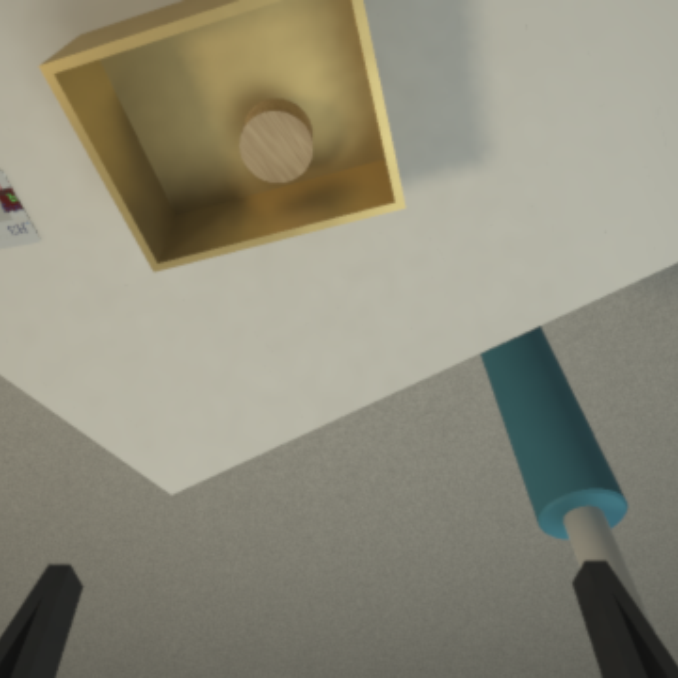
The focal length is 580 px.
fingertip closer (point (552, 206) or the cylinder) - the cylinder
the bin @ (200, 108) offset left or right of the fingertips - left: 7.3 centimetres
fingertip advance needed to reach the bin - 29.1 centimetres
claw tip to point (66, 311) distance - 38.4 centimetres
